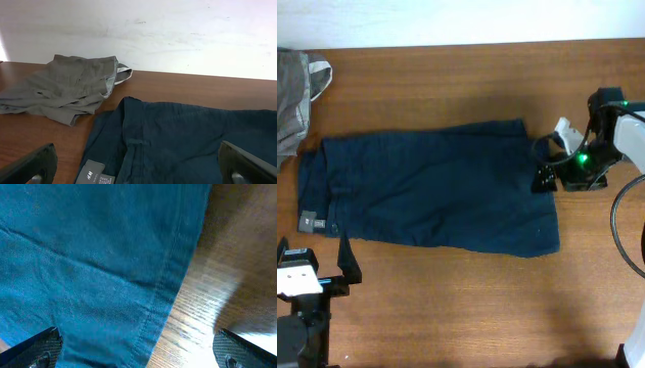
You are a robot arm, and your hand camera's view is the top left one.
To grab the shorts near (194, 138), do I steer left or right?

right

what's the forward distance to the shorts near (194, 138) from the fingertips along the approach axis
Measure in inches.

7.4

